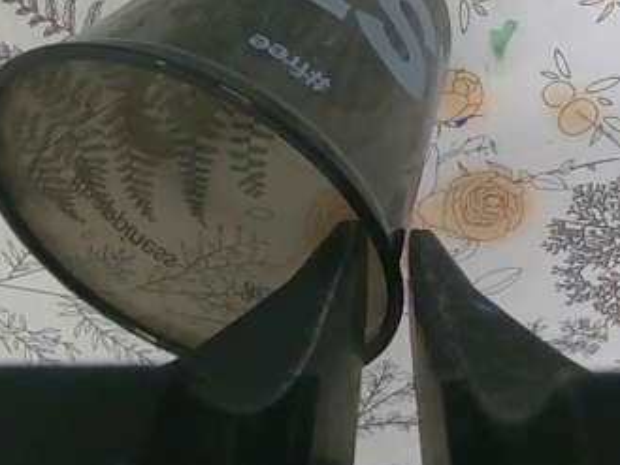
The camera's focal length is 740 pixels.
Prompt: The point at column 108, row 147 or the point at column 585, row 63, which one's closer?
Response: point at column 108, row 147

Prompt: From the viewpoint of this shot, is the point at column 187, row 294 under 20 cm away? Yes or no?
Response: Yes

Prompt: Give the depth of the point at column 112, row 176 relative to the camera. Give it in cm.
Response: 15.5

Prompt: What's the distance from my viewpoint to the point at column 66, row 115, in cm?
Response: 14.2

